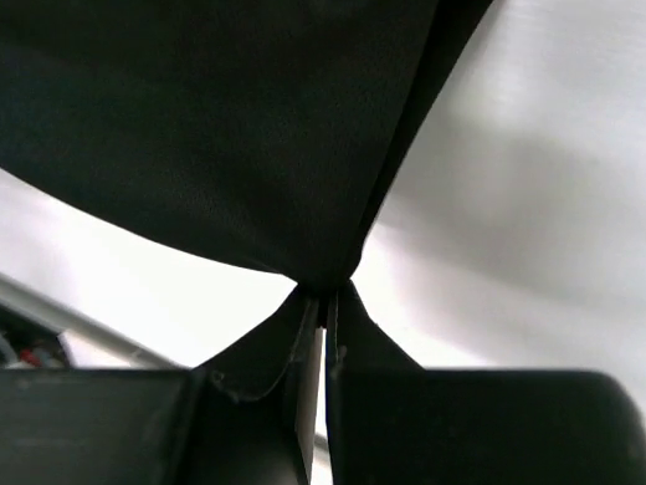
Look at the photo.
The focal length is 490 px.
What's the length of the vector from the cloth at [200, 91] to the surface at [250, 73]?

Looks like 2.6 cm.

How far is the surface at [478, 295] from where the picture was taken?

It's about 20.9 cm away.

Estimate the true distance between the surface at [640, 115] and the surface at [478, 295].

roughly 9.6 cm

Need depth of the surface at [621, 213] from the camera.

Close to 16.0 cm.

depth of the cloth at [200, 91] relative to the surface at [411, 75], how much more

Around 3.8 cm, I think.

